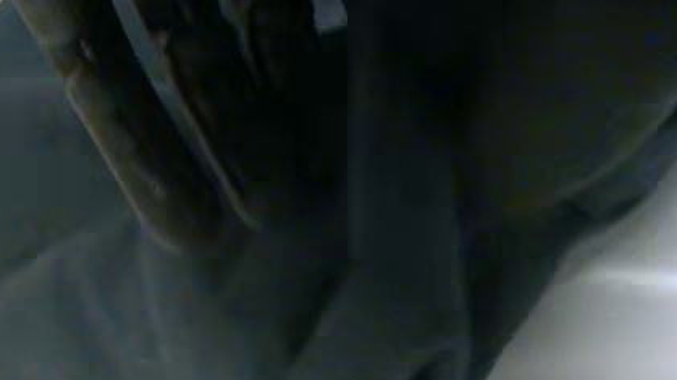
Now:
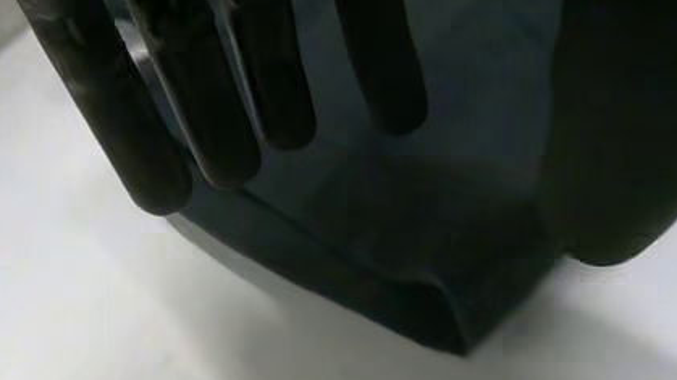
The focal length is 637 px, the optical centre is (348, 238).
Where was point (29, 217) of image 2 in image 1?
out of view
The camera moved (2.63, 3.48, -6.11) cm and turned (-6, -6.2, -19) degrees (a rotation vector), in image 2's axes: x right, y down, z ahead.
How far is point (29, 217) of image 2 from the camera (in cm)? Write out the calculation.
Same point in image 1: out of view, so can't triangulate
Estimated depth: about 34.8 cm
